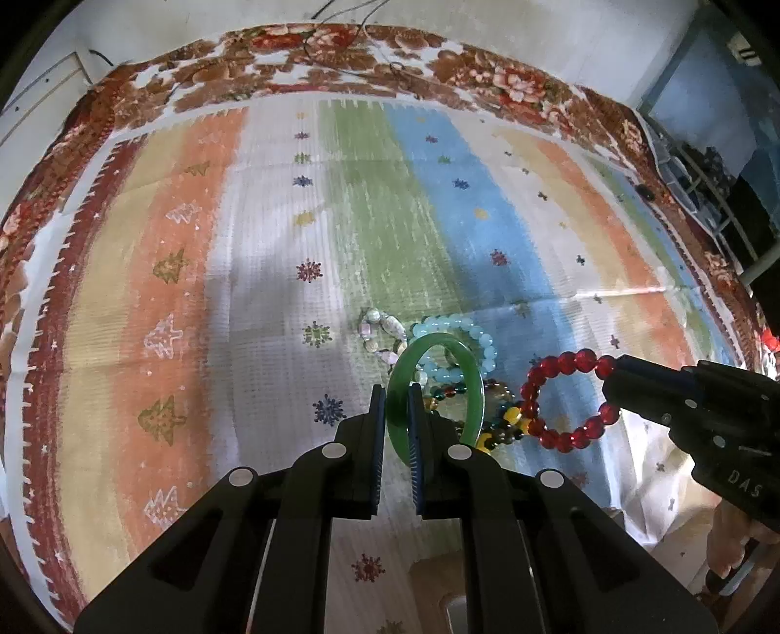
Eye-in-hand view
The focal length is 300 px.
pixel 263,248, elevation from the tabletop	0.0 cm
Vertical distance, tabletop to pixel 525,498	14.1 cm
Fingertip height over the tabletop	8.0 cm
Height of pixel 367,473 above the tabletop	12.6 cm
